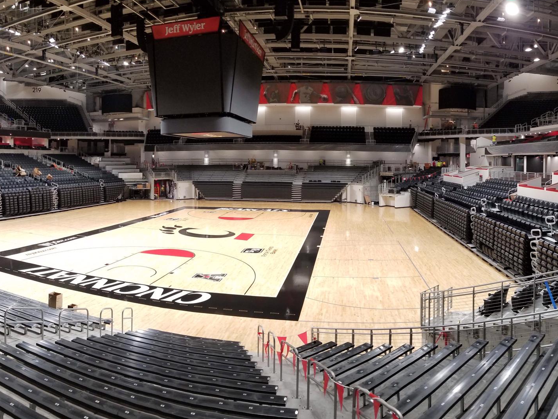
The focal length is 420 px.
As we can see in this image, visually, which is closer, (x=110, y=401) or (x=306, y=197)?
(x=110, y=401)

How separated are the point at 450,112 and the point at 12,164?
3396cm

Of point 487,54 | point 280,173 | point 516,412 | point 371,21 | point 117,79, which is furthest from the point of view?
point 280,173

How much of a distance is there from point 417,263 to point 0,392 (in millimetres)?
12927

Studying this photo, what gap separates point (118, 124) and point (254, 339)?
37042 millimetres

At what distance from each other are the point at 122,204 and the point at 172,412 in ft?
99.4

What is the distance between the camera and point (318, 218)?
25254 millimetres

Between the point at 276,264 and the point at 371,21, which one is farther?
the point at 371,21

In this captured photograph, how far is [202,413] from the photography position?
3.74m

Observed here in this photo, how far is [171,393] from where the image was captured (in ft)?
14.0

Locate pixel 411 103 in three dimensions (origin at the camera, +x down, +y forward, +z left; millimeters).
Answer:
(-8733, 34469, -10708)

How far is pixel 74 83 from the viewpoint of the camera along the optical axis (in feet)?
111

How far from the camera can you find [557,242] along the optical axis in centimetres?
1106

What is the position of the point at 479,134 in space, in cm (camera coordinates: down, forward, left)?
(-572, 3216, -1499)

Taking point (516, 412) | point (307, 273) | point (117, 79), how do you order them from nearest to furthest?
point (516, 412) < point (307, 273) < point (117, 79)

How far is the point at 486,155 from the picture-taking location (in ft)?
99.0

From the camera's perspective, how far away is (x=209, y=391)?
14.7 ft

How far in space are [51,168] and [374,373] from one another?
3228 centimetres

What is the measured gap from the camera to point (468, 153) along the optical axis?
3508 cm

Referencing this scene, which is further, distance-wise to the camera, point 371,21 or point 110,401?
point 371,21

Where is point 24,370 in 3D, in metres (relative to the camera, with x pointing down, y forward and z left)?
(1.66, 4.23, 2.64)

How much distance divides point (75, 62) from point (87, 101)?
16487 millimetres

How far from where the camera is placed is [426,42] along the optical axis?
66.6 ft
